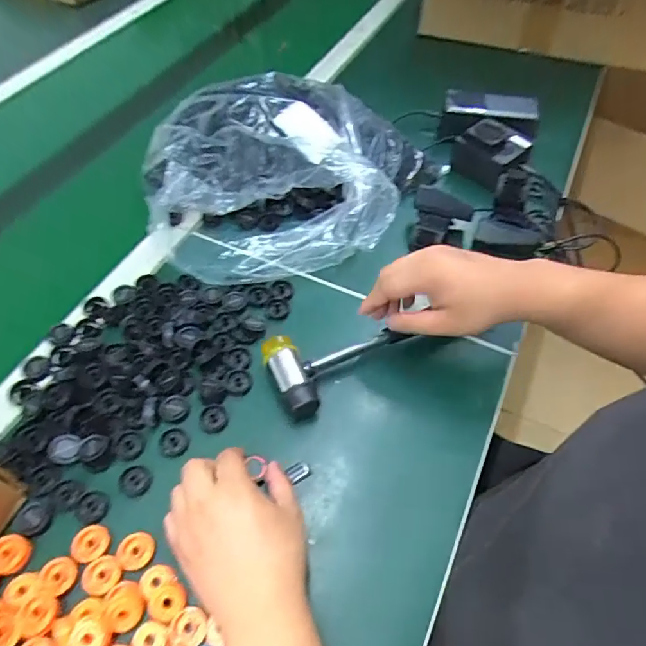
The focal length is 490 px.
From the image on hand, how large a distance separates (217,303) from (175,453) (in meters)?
0.165

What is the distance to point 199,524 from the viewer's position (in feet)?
1.094

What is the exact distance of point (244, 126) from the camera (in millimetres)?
579

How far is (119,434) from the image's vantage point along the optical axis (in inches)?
17.50

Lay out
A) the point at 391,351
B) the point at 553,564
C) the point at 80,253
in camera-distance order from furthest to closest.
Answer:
the point at 80,253, the point at 391,351, the point at 553,564

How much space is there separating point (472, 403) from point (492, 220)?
8.57 inches

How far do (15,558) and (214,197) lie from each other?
405mm

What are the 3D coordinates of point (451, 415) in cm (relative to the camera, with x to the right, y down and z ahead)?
(12.3, 8.8, 46.4)

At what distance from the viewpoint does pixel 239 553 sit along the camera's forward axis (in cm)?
31.6

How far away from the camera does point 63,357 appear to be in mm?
490

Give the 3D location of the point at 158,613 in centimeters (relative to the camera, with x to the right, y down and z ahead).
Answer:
(-11.9, 21.0, 35.1)

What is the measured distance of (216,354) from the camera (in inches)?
18.65

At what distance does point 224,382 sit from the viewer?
464mm

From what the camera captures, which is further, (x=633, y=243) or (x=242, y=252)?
(x=633, y=243)

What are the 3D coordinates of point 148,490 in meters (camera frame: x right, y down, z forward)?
(-0.148, 0.143, 0.415)

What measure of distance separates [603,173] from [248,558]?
1.085 m

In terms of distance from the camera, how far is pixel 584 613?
8.99 inches

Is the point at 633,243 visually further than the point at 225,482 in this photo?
Yes

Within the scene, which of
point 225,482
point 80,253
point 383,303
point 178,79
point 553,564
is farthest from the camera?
point 178,79

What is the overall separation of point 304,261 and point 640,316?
324 mm

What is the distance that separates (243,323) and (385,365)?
152 millimetres

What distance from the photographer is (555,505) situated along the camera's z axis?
0.291 metres

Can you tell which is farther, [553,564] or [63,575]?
[63,575]
